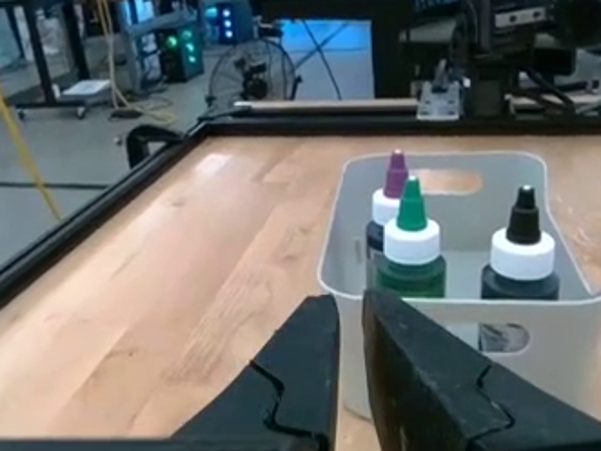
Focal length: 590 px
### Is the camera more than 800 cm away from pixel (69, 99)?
no

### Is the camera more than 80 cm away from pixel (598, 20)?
no

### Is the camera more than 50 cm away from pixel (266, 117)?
yes

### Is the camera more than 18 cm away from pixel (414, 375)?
no

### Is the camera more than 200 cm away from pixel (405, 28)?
no

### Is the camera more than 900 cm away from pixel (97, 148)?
no

